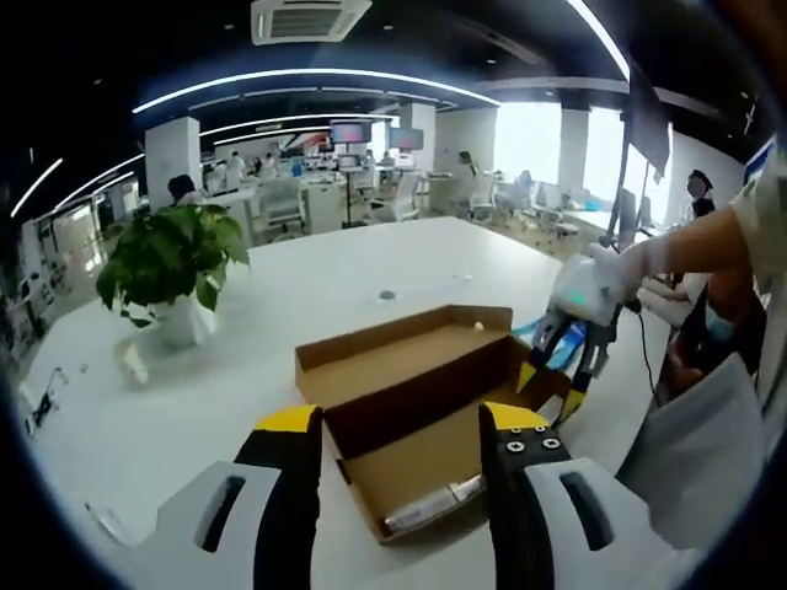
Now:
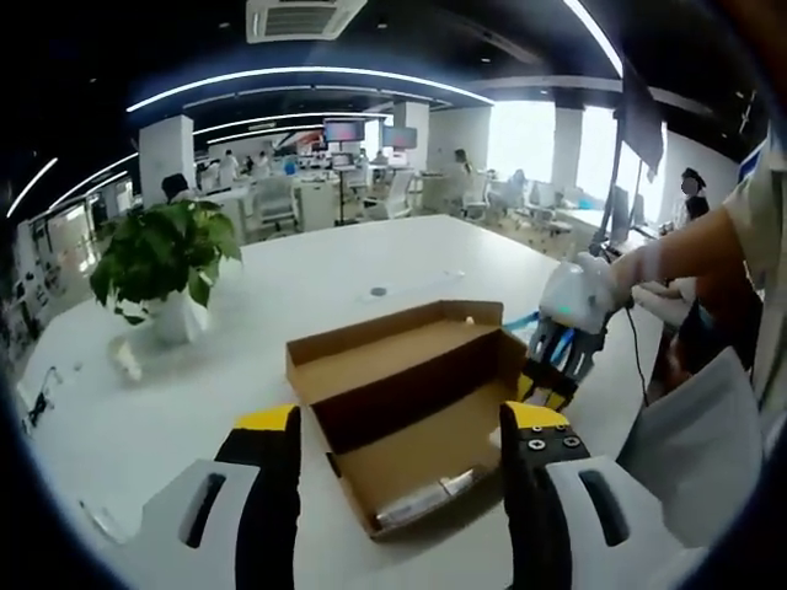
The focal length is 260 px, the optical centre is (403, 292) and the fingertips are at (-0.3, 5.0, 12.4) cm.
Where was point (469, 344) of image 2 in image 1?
[478, 351]
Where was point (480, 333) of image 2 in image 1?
[489, 340]
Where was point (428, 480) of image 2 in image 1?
[437, 485]
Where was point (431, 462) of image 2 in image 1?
[440, 468]
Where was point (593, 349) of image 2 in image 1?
[606, 341]
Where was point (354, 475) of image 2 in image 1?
[364, 480]
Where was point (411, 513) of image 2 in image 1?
[420, 518]
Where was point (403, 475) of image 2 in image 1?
[413, 480]
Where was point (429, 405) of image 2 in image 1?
[438, 410]
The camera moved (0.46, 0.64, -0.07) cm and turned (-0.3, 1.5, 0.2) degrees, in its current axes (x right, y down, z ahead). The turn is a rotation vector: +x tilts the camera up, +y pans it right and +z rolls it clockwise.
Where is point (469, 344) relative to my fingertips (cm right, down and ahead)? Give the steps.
Match in image 1: (478, 351)
Lens distortion: small
Without the rotation = (478, 351) rotated by (0.3, -1.5, -0.2) degrees = (471, 349)
Parallax in y = 349 - 344 = 5 px, too small to triangulate
Depth by eye ~ 34.4 cm
Right of the camera ~ 9.1 cm
Down from the camera ~ 7.1 cm
Offset = (right, down, depth) - fingertips = (9.1, 7.1, 34.4) - (-0.3, 5.0, 12.4) = (9.4, 2.1, 22.0) cm
Between the fingers? no
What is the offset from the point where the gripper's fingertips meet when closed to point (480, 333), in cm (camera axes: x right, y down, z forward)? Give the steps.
Match in image 1: (489, 340)
Lens distortion: small
Without the rotation = (489, 340) rotated by (0.3, -1.5, -0.2) degrees = (482, 338)
Parallax in y = 338 - 333 = 5 px, too small to triangulate
Depth by eye ~ 36.3 cm
Right of the camera ~ 11.2 cm
Down from the camera ~ 5.9 cm
Offset = (right, down, depth) - fingertips = (11.2, 5.9, 36.3) - (-0.3, 5.0, 12.4) = (11.5, 0.9, 23.9) cm
Between the fingers? no
